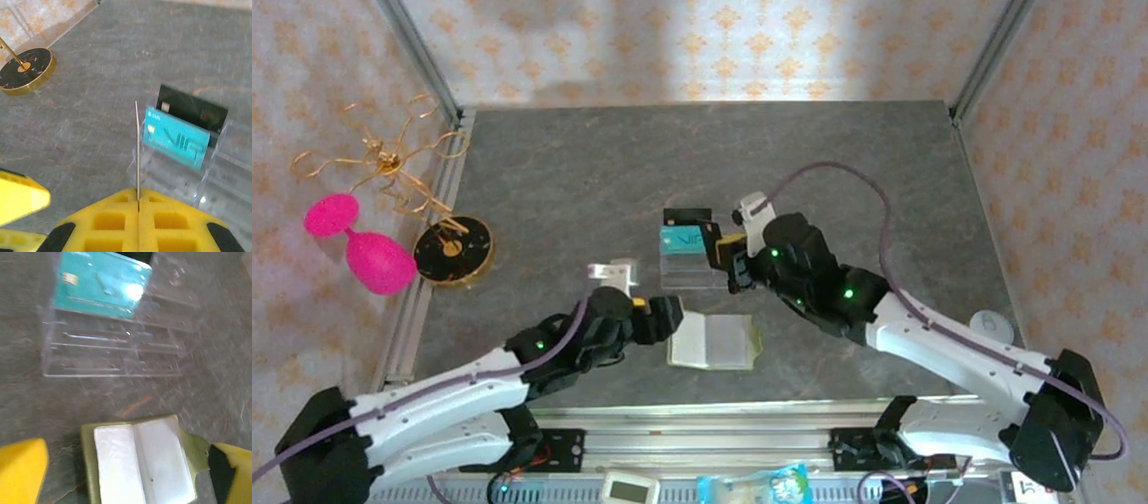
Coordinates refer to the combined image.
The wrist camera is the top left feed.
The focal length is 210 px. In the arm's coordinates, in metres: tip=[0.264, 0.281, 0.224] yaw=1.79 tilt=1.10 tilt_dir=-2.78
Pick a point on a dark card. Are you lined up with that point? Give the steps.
Dark card: pixel (193, 114)
Going straight down, the gripper lands at: (187, 246)
Error right in the picture ≈ 0.032 m
Error up in the picture ≈ 0.128 m
Picture right, in the arm's axes = (cos(yaw), sin(yaw)) = (cos(1.79), sin(1.79)) = (-0.217, 0.976)
Picture up, in the arm's axes = (-sin(yaw), cos(yaw)) = (-0.976, -0.217)
Move = error right × picture right + error up × picture up = 0.032 × (-0.217, 0.976) + 0.128 × (-0.976, -0.217) = (-0.132, 0.003) m
New position = tip + move = (0.264, 0.281) + (-0.132, 0.003) = (0.132, 0.284) m
Length of the move = √((-0.132)² + 0.003²) = 0.132 m
Lined up (within 0.02 m)? 0.132 ≥ 0.02, so no
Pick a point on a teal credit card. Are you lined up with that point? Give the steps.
Teal credit card: pixel (176, 138)
Going straight down, the gripper lands at: (187, 246)
Error right in the picture ≈ 0.007 m, after correcting for the viewing angle (in raw pixels, the point is left of the landing spot)
Error up in the picture ≈ 0.110 m
Picture right, in the arm's axes = (cos(yaw), sin(yaw)) = (cos(1.79), sin(1.79)) = (-0.217, 0.976)
Picture up, in the arm's axes = (-sin(yaw), cos(yaw)) = (-0.976, -0.217)
Move = error right × picture right + error up × picture up = 0.007 × (-0.217, 0.976) + 0.110 × (-0.976, -0.217) = (-0.109, -0.017) m
New position = tip + move = (0.264, 0.281) + (-0.109, -0.017) = (0.155, 0.264) m
Length of the move = √((-0.109)² + (-0.017)²) = 0.110 m
Lined up (within 0.02 m)? 0.110 ≥ 0.02, so no
